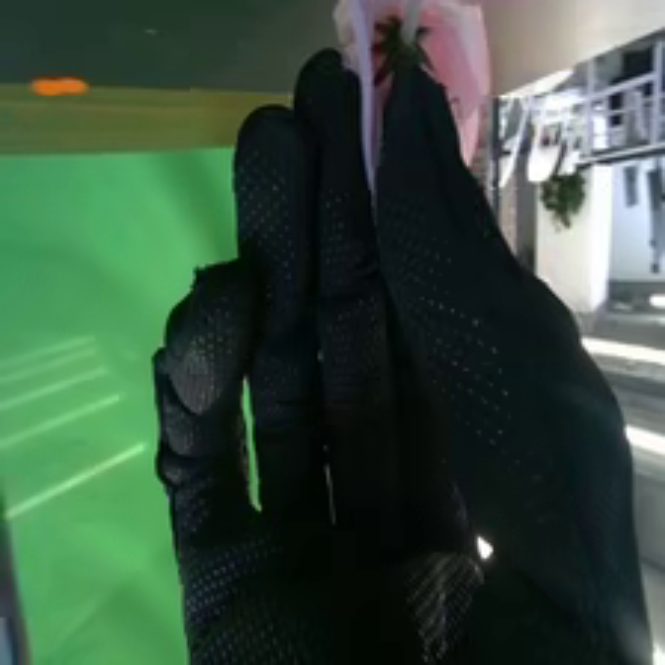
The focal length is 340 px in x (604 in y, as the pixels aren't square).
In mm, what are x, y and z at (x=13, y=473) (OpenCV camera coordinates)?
(-874, 219, 903)

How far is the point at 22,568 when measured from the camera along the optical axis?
923 mm

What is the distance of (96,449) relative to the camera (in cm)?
99.7

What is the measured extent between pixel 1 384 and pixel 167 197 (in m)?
0.500

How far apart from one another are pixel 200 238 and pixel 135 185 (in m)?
0.199

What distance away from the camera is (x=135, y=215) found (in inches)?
38.00

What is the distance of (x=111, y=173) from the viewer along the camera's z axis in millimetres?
926

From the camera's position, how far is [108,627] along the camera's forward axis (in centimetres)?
104.3

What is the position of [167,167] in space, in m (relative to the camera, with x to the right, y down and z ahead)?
(-0.499, -0.272, 0.992)

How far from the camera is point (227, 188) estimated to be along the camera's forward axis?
44.34 inches

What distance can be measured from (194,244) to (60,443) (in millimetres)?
491

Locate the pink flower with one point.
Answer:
(458, 54)

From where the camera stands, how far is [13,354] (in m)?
0.885

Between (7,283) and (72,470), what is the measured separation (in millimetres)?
329

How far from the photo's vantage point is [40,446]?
3.050 ft
